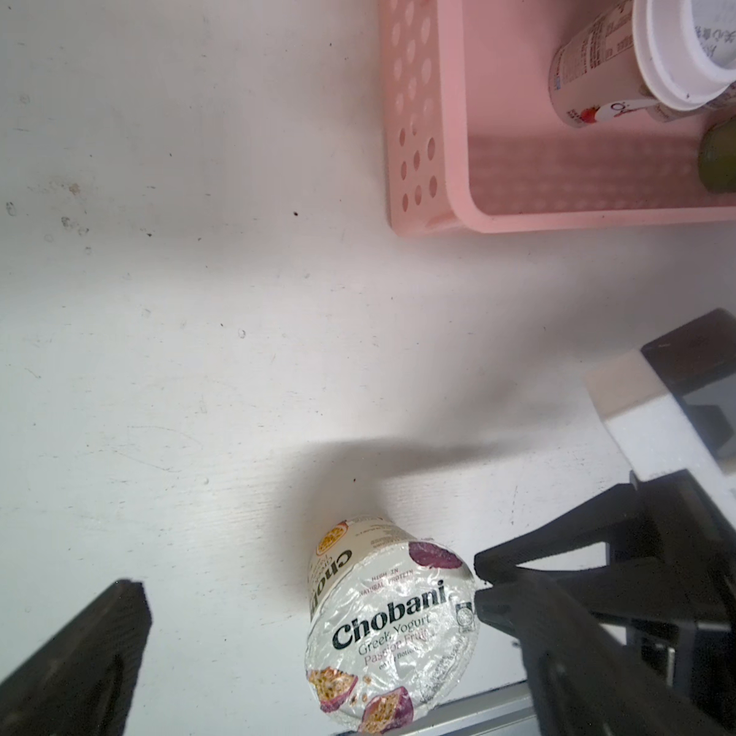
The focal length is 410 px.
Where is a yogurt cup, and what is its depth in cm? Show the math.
Pixel: (392, 589)
Edge pixels: (312, 622), (478, 628)
Size in pixels = √((478 - 312)² + (628 - 622)²) = 166 px
Actual size ≈ 8.2 cm
Distance from the camera = focal length · actual size / size in pixels = 410 · 8.2 / 166 = 20.3 cm
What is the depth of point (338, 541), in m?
0.220
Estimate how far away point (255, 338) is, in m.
0.221
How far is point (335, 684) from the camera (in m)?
0.186
